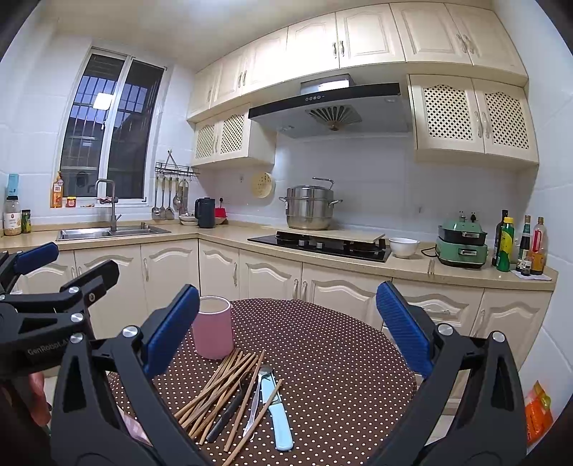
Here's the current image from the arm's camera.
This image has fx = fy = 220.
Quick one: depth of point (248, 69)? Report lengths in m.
Approx. 1.30 m.
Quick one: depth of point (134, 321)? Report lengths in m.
Approx. 0.98 m.
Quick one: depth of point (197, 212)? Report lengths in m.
Approx. 1.57 m.
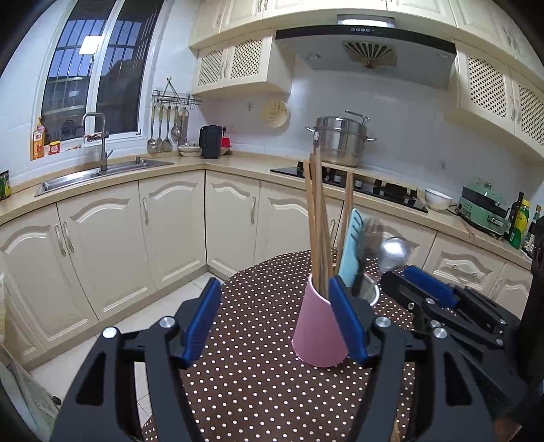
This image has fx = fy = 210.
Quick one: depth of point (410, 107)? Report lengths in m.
Approx. 0.90 m.
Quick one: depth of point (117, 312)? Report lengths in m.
Approx. 0.83 m.
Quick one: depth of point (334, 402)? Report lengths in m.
Approx. 0.16 m.
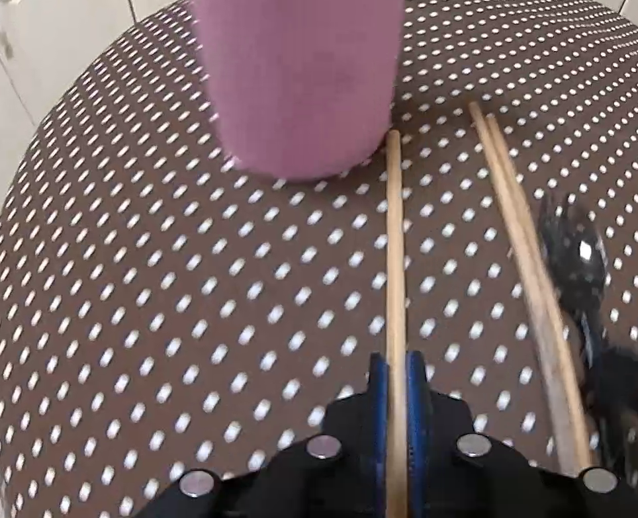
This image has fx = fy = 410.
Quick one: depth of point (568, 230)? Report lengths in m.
Approx. 0.14 m.
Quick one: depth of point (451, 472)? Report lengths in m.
Approx. 0.07 m.
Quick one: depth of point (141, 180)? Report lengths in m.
Approx. 0.16 m.
